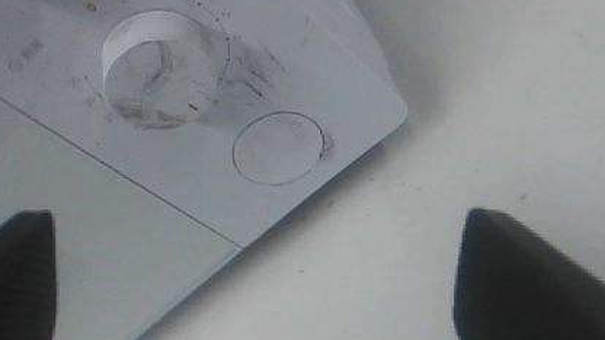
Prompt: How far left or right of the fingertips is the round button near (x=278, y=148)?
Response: Right 11 millimetres

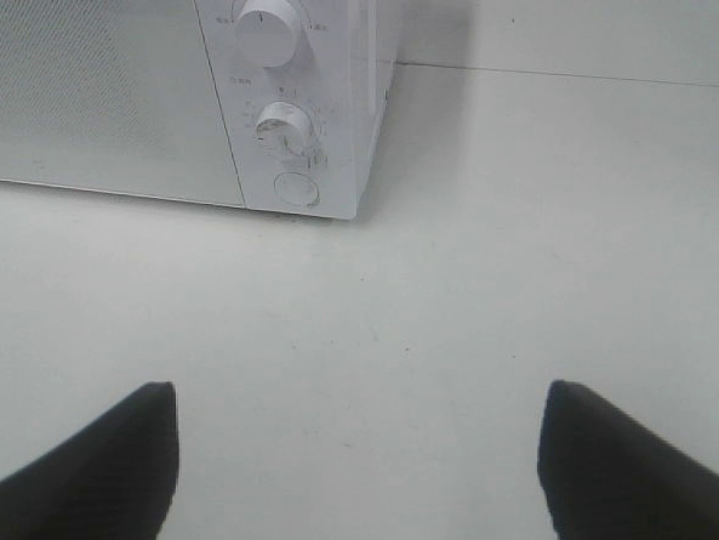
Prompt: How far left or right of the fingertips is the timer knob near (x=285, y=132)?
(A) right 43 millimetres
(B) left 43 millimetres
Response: B

